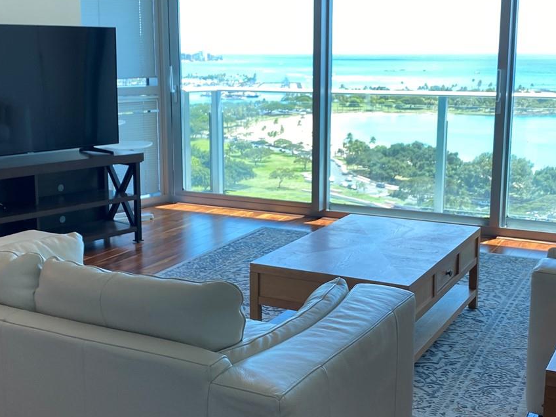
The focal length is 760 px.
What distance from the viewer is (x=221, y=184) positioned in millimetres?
6691

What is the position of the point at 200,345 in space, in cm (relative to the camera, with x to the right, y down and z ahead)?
(-18, 32, 176)

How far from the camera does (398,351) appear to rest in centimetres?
216

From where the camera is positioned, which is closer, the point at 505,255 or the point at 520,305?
the point at 520,305

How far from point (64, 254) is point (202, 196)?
4.15 metres

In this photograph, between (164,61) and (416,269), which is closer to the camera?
(416,269)

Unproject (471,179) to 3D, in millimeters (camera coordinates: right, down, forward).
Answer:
(1436, -213, 5655)

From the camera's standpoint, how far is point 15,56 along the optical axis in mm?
4729

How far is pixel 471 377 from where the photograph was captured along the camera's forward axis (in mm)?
3171

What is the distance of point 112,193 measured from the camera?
568 centimetres

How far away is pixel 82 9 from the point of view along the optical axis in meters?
5.76

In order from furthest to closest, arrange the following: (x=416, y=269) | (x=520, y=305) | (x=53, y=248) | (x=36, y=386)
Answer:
(x=520, y=305)
(x=416, y=269)
(x=53, y=248)
(x=36, y=386)

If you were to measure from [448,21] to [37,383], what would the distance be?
4.48 meters

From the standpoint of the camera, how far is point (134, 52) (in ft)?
20.7

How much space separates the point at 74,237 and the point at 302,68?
3764 millimetres

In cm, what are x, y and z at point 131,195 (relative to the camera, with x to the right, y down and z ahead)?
(-107, -10, 559)

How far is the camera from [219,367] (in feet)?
5.49

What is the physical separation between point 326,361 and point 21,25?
150 inches

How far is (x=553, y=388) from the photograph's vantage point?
72.5 inches

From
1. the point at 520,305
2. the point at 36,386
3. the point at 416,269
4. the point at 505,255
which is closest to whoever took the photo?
the point at 36,386

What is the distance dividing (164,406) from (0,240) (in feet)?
4.03

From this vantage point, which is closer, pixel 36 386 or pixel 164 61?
pixel 36 386

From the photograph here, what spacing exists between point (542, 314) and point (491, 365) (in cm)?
79
